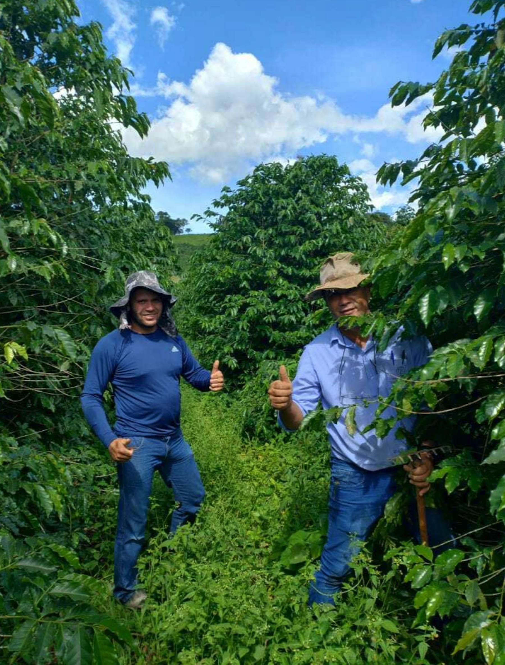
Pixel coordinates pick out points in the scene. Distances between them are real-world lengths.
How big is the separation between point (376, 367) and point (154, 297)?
62.0 inches

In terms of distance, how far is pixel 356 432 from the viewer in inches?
98.1

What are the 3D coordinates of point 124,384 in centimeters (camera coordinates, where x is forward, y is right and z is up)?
(327, -84, -34)

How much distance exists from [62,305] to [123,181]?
4.16 ft

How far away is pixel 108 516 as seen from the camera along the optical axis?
13.3ft

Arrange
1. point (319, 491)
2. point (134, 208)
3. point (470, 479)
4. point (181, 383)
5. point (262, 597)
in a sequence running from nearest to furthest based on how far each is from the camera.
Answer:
point (470, 479)
point (262, 597)
point (319, 491)
point (134, 208)
point (181, 383)

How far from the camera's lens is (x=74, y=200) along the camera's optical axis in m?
4.32

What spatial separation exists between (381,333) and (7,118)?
253 cm

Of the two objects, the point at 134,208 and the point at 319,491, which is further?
the point at 134,208

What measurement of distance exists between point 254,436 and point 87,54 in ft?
14.8

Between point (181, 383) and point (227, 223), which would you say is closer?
point (227, 223)

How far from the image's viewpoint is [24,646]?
136 cm

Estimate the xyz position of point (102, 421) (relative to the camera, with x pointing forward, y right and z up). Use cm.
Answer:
(305, -92, -55)

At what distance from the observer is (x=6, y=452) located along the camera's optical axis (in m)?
2.38

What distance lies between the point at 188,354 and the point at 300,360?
117cm

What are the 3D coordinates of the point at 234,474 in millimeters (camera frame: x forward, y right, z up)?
(4691, -171, -1346)

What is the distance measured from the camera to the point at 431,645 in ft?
8.27

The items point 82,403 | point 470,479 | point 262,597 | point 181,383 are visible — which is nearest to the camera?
point 470,479

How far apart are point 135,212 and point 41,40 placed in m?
1.67

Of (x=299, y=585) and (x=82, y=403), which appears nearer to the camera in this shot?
(x=299, y=585)

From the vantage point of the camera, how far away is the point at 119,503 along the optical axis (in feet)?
10.4

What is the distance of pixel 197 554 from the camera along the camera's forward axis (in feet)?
9.82

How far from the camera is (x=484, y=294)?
6.04 feet
